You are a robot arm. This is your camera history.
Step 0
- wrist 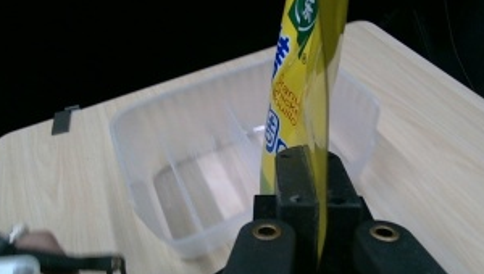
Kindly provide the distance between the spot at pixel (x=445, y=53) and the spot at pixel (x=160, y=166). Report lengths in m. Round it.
1.35 meters
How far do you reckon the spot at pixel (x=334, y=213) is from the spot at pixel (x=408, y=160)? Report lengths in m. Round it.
0.35 meters
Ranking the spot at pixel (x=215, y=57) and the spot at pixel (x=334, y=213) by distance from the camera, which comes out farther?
the spot at pixel (x=215, y=57)
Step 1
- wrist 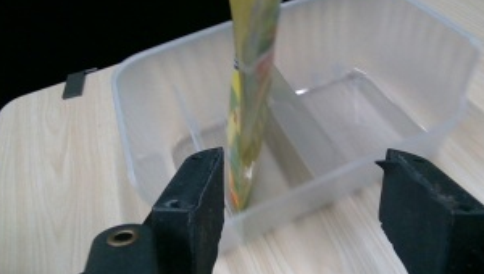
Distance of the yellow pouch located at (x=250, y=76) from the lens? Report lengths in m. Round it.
0.16 meters
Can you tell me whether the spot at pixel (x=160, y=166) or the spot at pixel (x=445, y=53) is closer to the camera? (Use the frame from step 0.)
the spot at pixel (x=160, y=166)
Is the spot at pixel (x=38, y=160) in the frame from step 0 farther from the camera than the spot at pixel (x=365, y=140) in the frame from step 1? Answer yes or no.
yes
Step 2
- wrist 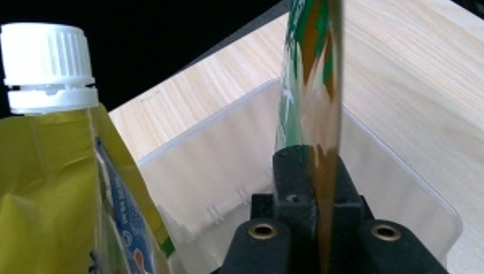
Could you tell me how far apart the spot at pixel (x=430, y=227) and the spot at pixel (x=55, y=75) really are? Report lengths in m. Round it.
0.17 meters
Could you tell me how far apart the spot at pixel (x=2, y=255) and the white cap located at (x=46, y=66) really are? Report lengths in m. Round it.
0.04 meters
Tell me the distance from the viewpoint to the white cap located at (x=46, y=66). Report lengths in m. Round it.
0.09 meters
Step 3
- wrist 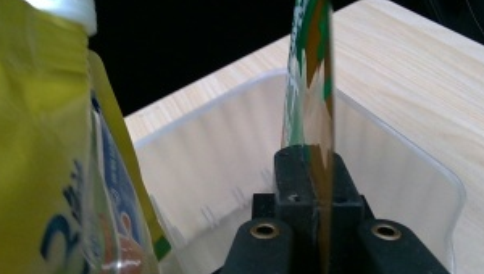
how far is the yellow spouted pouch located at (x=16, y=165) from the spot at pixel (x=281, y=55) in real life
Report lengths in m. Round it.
0.33 meters
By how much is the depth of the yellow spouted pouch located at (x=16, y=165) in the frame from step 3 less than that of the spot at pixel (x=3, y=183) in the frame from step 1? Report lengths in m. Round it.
0.27 meters
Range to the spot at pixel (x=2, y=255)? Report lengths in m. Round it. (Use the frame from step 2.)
0.07 meters
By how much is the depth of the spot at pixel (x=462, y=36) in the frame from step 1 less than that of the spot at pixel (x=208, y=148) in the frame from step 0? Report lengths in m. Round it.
0.19 meters
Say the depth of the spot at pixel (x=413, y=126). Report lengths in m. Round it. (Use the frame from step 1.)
0.30 meters
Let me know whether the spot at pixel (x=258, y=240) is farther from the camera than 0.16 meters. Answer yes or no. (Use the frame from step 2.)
no
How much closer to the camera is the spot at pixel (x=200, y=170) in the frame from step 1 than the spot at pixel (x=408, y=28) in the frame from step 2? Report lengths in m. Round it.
0.24 meters
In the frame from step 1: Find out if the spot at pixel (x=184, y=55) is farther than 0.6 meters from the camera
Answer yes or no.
no
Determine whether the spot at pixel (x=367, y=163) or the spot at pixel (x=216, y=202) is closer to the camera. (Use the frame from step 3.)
the spot at pixel (x=367, y=163)
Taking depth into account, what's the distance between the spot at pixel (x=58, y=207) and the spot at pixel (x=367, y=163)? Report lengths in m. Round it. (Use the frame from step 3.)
0.16 meters
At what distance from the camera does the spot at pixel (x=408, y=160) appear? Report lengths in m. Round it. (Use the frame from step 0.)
0.38 meters
